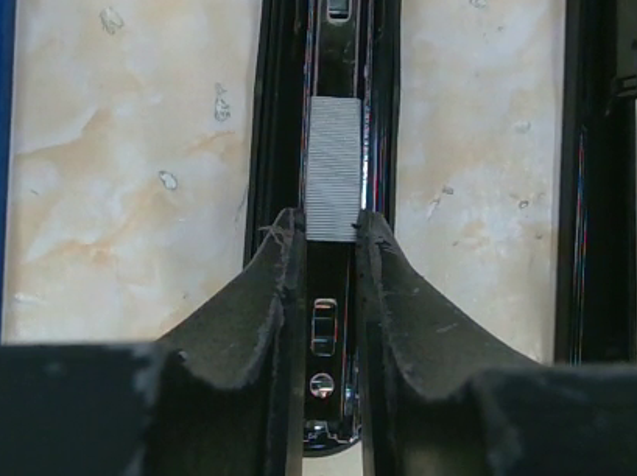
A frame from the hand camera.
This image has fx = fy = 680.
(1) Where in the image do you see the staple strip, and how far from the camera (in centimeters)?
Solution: (335, 167), 16 cm
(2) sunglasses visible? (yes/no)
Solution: no
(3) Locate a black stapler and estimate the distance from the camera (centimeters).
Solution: (594, 114), 18 cm
